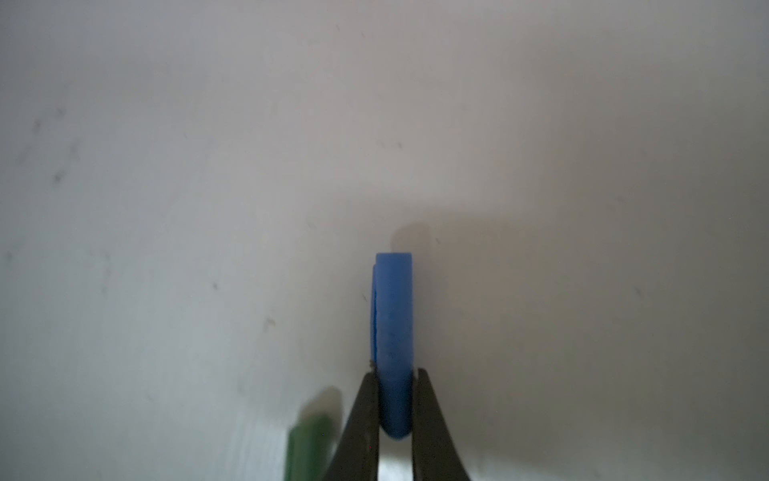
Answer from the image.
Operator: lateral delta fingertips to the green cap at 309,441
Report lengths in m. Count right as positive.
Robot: -0.029
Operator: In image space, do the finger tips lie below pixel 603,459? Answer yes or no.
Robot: no
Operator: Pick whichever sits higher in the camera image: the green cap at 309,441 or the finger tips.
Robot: the finger tips
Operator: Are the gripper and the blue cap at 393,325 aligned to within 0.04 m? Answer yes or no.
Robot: yes
